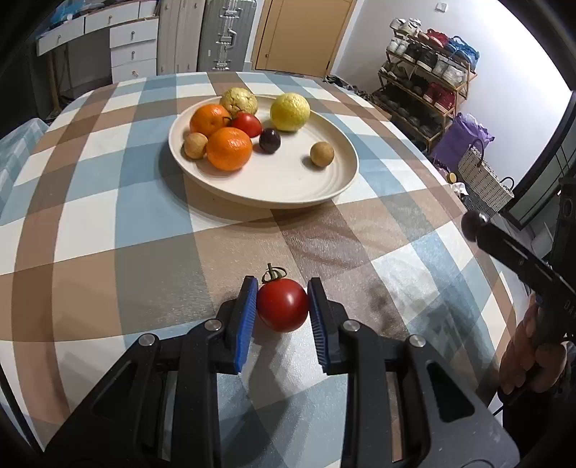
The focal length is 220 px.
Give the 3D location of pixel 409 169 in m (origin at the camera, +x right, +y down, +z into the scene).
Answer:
(0.204, -0.089, 0.306)

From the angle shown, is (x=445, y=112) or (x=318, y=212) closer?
(x=318, y=212)

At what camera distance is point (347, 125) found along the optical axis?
0.339 metres

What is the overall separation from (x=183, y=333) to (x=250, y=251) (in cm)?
7.5

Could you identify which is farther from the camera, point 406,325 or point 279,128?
point 279,128

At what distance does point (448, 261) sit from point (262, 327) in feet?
0.739

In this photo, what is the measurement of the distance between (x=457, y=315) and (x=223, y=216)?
254 mm

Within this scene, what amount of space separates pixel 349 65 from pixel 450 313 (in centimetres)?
258.7

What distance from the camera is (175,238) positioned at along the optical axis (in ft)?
0.490

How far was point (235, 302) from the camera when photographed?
0.331 ft

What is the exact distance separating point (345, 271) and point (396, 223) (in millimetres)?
97

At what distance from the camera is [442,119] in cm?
107.8

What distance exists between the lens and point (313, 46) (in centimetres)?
177.1

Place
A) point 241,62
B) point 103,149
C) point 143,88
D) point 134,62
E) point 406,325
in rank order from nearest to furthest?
point 406,325
point 103,149
point 143,88
point 134,62
point 241,62

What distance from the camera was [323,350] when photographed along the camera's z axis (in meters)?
0.074

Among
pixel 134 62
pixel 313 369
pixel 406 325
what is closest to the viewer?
pixel 313 369

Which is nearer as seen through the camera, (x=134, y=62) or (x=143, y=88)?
(x=143, y=88)

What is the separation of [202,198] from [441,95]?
5.259ft

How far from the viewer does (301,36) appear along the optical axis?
1.637 meters

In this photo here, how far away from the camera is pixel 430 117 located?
1209 mm

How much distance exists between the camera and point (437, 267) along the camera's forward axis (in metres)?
0.196

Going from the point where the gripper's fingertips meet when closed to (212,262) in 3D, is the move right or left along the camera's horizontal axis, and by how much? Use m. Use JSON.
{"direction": "left", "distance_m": 0.048}

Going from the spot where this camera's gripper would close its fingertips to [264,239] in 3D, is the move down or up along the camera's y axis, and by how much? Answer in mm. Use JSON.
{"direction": "up", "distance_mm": 24}

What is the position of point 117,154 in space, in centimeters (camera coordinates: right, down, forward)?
(-18.0, -7.8, 18.4)

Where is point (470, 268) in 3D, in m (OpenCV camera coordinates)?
(0.253, 0.058, 0.213)

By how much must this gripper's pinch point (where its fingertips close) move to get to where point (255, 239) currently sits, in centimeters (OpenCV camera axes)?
(-2.0, -2.4, 3.6)

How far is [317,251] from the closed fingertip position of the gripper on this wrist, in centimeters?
5.3
